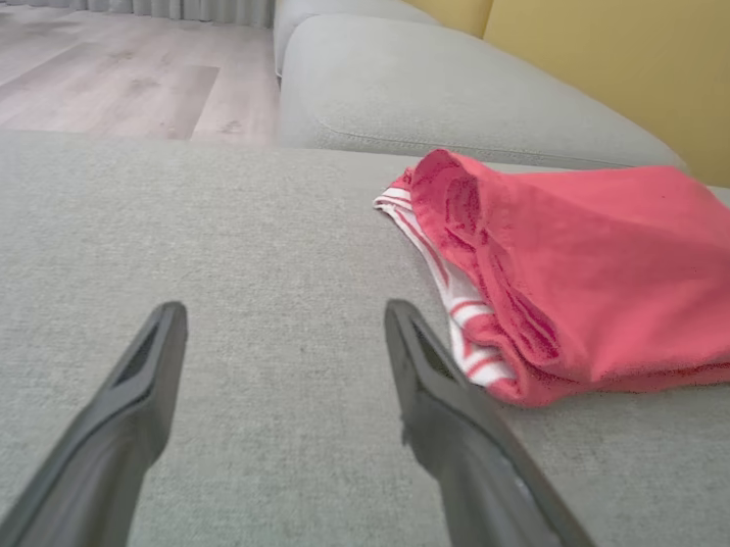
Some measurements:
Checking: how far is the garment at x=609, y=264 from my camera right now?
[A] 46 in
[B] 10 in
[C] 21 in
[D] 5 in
B
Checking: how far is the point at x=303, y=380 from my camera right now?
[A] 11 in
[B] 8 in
B
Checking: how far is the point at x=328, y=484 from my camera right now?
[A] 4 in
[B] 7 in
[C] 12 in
B
